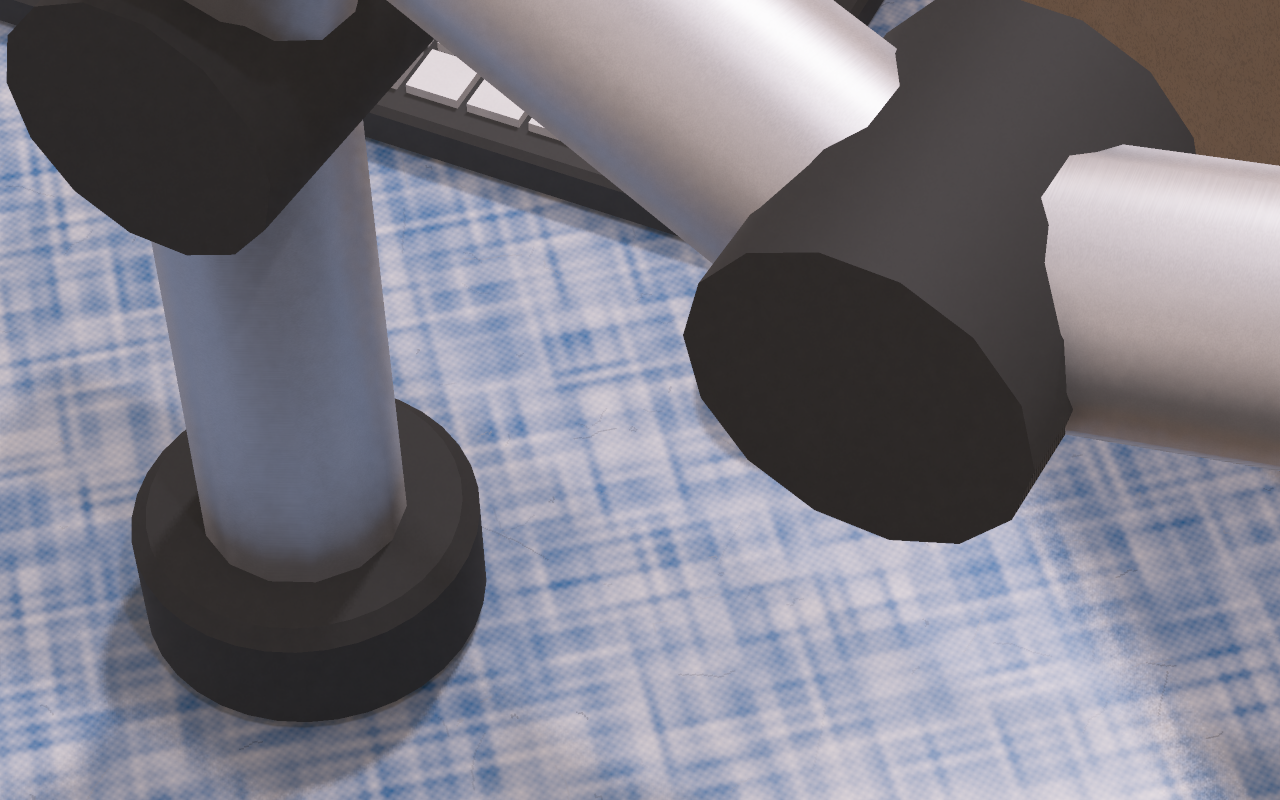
Let me know the depth of point (1204, 619). Roughly 797 mm from the viewpoint.
How far is point (1208, 733) from me, looking through this camera? The depth is 774 mm.
What distance separates point (326, 295) from point (1204, 619)? About 239 mm apart.
